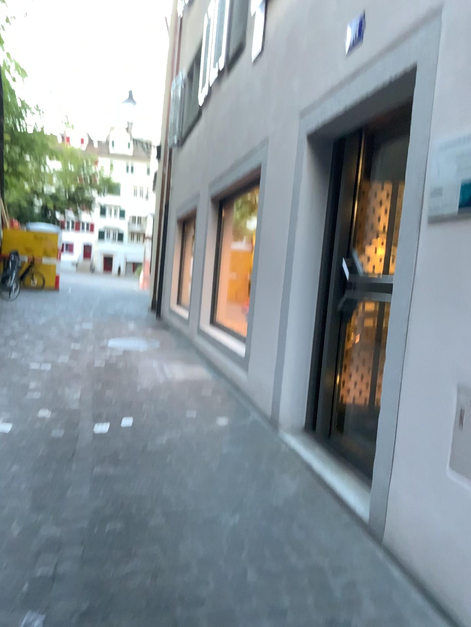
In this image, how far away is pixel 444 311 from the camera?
1.98 meters

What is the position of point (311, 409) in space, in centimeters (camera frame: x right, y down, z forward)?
(53, 70, 361)

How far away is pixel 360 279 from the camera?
3.46 meters

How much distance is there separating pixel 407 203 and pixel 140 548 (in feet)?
5.98

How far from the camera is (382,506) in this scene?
7.46 feet

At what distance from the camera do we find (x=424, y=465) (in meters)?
2.01

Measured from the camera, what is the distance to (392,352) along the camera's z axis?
230cm

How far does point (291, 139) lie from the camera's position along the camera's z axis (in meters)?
3.79

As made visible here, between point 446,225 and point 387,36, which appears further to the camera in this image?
point 387,36

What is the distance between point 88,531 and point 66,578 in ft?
1.07

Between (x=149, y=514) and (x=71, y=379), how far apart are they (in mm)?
2628

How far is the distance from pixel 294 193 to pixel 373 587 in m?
2.59

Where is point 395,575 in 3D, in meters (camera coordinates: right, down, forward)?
(0.64, 1.07, 2.10)

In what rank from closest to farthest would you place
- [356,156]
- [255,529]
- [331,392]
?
1. [255,529]
2. [356,156]
3. [331,392]

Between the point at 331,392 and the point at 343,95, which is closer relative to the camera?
the point at 343,95

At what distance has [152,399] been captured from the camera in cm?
442

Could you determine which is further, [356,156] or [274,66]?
[274,66]

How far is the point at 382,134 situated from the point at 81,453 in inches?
108

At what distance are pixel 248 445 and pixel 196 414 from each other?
0.74 metres

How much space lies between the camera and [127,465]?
10.0 feet

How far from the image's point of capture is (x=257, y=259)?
436 centimetres

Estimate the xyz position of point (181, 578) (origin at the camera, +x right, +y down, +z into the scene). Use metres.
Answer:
(-0.20, 1.05, 2.02)

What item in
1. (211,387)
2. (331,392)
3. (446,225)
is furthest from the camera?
(211,387)
